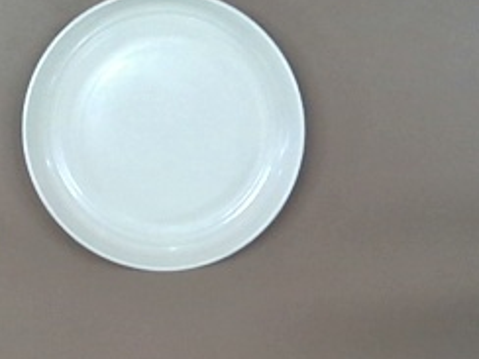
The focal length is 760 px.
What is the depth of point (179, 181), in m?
0.56
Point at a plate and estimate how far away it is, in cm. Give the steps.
Location: (161, 102)
Opposite edges: (22, 129), (303, 129)
Apparent size = 303 - 22 = 281 px
Physical size ≈ 19.8 cm
Depth = focal length · physical size / apparent size = 760 · 19.8 / 281 = 53.6 cm
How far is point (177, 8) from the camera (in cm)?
52.7
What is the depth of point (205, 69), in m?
0.55
